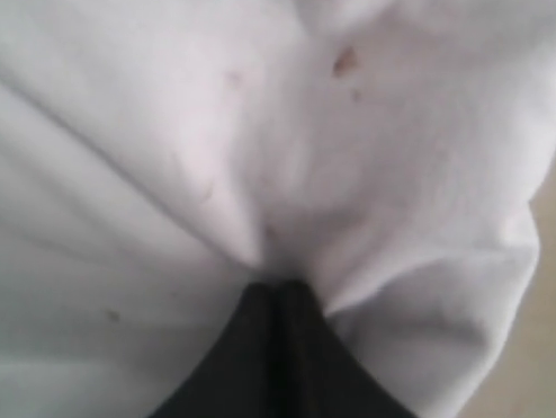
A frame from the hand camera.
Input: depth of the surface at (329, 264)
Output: The camera is 0.116 m from the surface at (329, 264).
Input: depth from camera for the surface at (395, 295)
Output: About 0.116 m from the camera.
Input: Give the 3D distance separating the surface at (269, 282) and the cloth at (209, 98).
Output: Straight line: 0.040 m.
